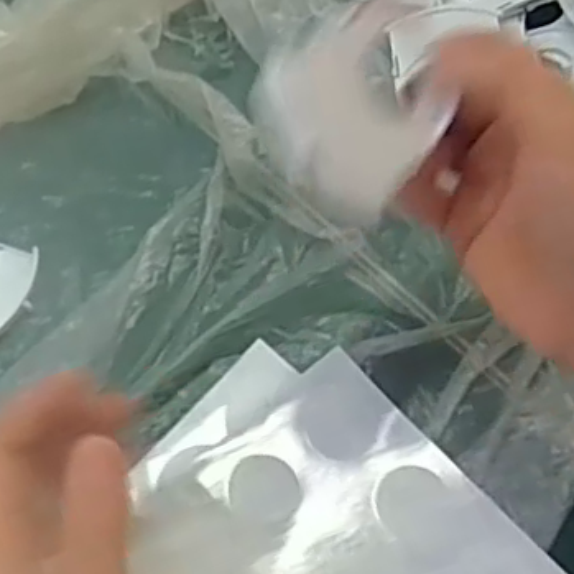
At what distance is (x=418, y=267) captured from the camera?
0.432 meters

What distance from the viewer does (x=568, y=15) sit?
0.473 metres

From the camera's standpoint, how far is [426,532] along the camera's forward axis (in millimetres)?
374

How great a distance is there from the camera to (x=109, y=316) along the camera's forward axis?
421 millimetres

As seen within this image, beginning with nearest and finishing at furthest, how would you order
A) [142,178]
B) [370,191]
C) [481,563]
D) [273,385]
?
[370,191], [481,563], [273,385], [142,178]

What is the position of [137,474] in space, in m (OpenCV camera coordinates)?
(-0.063, 0.079, 0.382)

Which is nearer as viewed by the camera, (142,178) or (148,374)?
(148,374)

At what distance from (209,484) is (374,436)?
7.3cm

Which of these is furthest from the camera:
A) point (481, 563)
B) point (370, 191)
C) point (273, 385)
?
point (273, 385)

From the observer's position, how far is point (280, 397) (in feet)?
1.316

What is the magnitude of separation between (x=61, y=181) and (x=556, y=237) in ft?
0.874

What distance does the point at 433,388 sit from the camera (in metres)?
0.406

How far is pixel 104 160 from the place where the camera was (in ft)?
1.582

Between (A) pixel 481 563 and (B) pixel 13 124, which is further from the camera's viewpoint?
(B) pixel 13 124

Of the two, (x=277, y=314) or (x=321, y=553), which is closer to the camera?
(x=321, y=553)

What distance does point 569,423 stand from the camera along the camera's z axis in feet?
1.292

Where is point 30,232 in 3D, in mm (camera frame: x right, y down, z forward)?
(-131, -28, 459)

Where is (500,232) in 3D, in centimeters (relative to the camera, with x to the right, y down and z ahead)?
(7.5, -1.9, 33.1)

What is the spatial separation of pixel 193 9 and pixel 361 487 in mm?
280

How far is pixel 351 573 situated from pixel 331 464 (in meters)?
0.045

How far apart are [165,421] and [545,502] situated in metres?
0.161

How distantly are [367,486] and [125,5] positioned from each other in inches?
11.17

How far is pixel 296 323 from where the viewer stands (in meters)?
0.425
